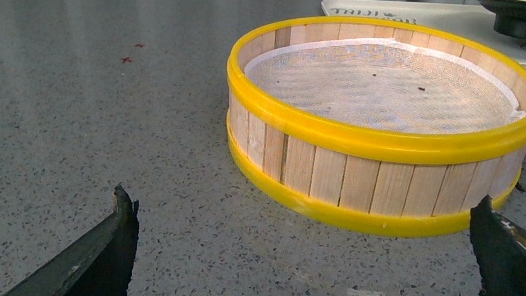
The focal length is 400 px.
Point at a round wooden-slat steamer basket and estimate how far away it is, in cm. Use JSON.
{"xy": [361, 179], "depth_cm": 21.4}
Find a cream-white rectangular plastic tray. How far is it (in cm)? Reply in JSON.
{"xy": [470, 22], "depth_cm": 65.8}
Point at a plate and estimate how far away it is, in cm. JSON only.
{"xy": [519, 25], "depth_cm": 48.2}
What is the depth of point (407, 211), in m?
0.222
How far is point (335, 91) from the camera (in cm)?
33.0
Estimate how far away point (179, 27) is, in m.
0.557
